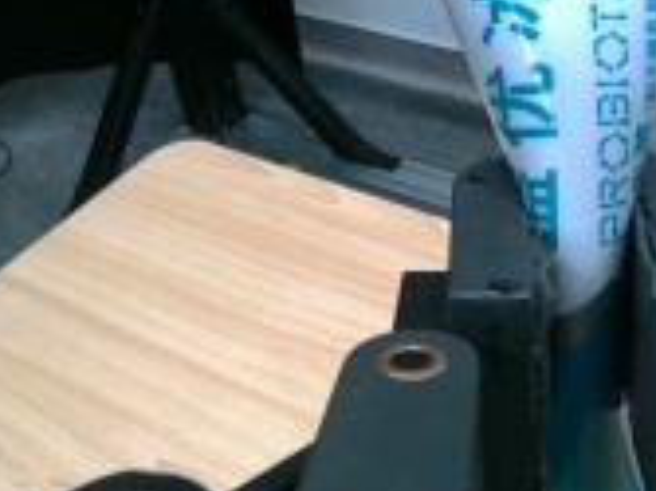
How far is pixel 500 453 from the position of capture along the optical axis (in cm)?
8.2

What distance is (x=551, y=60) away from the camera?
77mm

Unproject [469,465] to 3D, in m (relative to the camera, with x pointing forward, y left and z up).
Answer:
(0.061, -0.010, -0.016)

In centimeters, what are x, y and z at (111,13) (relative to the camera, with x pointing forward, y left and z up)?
(167.6, 39.5, 43.9)

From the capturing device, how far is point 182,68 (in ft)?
4.85

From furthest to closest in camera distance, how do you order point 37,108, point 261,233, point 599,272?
point 37,108, point 261,233, point 599,272

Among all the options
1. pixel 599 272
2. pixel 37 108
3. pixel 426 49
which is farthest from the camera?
pixel 37 108

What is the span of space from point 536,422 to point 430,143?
1.44 metres

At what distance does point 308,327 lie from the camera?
42.1cm

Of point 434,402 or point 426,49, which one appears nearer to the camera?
point 434,402

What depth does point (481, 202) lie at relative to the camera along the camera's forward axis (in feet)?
0.30

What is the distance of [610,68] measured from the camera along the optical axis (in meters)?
0.08

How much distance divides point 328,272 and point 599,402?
0.35m

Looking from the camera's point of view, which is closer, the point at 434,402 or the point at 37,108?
the point at 434,402

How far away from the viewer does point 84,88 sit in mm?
1811

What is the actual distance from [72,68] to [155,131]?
192 mm

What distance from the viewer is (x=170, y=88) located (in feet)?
5.87

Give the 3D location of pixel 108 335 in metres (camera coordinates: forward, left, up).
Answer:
(0.440, 0.101, -0.042)

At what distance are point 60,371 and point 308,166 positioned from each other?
3.647ft

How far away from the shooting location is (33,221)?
1540mm

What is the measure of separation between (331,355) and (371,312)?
0.03 metres

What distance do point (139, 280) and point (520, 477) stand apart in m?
0.40
